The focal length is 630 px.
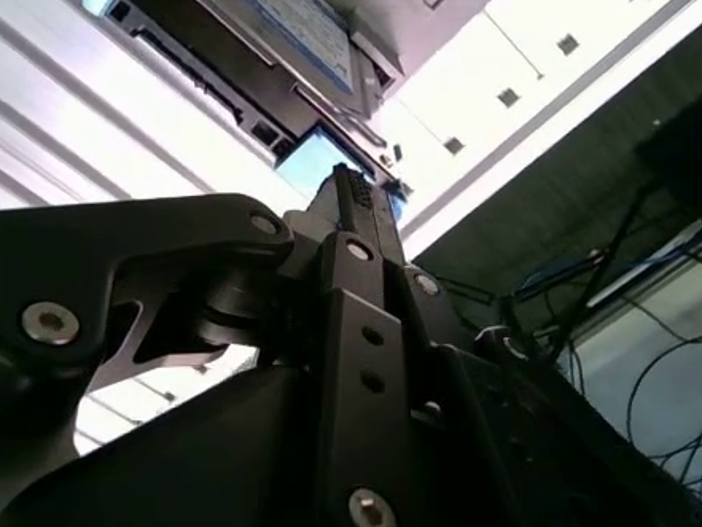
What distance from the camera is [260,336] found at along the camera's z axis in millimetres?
115

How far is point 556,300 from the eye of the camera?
138.4 cm

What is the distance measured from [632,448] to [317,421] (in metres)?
0.064

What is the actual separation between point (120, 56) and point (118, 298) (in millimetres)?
277

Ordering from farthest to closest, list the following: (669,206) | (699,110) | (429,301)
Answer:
(669,206) > (699,110) > (429,301)

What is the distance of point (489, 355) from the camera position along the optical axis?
0.403ft

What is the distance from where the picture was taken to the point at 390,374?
92 mm

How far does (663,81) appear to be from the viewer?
117.8 cm

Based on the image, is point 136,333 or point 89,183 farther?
point 89,183

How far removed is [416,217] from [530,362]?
0.274 metres

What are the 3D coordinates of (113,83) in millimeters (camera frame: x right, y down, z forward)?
(-130, -99, 335)

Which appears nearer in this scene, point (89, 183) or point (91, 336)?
point (91, 336)

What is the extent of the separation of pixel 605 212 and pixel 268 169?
111.1 centimetres

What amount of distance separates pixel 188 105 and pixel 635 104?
3.529 ft

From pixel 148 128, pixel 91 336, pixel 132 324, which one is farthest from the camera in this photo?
pixel 148 128

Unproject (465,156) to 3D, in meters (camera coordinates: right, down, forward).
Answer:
(0.066, -0.062, 0.372)

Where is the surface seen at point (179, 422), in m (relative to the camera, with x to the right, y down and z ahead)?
(-0.021, 0.019, 0.076)

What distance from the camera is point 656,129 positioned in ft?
4.031

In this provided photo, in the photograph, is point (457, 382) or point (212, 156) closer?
point (457, 382)

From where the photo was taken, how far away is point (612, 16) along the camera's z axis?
33.1 cm

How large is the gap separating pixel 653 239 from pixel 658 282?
0.121 metres

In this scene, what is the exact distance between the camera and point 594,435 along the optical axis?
11.0cm

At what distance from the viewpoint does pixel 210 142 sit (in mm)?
359
